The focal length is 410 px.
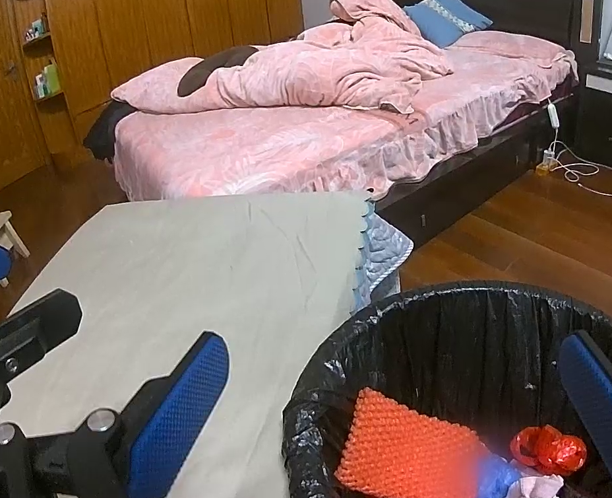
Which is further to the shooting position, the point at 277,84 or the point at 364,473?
the point at 277,84

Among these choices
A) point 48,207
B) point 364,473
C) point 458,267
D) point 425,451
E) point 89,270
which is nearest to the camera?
point 364,473

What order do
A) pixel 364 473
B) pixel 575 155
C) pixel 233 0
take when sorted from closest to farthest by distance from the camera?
pixel 364 473
pixel 575 155
pixel 233 0

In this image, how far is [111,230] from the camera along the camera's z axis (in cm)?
71.8

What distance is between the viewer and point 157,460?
84mm

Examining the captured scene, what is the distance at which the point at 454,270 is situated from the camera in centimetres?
118.2

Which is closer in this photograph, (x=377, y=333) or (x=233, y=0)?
(x=377, y=333)

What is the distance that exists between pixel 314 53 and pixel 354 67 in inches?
5.53

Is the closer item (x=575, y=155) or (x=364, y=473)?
(x=364, y=473)

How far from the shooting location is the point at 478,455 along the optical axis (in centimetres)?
34.5

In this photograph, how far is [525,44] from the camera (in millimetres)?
1618

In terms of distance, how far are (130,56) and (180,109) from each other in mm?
1906

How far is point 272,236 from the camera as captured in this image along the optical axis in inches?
23.60

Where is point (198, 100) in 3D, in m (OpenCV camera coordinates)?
(-0.428, -0.549, 1.436)

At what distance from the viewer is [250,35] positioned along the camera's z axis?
3.315m

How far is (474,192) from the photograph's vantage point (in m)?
1.352

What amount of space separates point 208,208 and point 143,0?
294.6 cm

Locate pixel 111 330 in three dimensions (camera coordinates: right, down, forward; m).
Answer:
(-0.265, 0.109, 0.493)

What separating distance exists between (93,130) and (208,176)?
1.346 m

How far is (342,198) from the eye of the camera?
2.139 ft

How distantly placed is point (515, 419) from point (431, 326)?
0.487 ft

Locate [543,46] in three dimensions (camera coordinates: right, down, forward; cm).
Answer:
(114.0, -101.7, 157.2)

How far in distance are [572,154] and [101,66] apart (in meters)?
3.317
